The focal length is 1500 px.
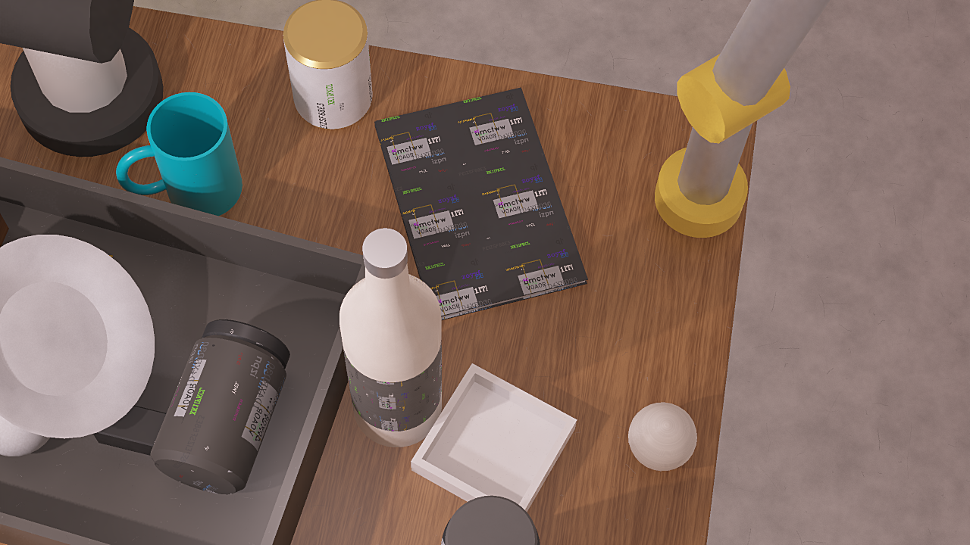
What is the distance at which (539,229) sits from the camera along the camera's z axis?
1.350 m

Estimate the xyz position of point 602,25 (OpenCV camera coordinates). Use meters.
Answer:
(0.181, -0.380, 2.303)

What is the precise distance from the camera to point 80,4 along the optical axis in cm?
120.8

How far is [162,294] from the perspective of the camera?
132.1 cm

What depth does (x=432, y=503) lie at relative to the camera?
1.247 metres

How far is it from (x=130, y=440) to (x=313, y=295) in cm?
20.5

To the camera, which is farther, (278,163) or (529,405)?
(278,163)

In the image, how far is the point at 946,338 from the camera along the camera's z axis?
82.20 inches

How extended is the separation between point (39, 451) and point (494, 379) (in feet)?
1.267

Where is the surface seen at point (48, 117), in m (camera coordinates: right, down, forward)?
(-0.395, -0.140, 1.359)

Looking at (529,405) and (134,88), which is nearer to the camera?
(529,405)

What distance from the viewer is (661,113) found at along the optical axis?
141.8 cm

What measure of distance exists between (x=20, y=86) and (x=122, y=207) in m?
0.179

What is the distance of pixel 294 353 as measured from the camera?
4.263ft

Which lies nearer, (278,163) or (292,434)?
(292,434)

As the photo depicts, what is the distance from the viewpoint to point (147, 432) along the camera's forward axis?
1232 mm

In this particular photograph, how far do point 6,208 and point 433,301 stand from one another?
1.542 ft
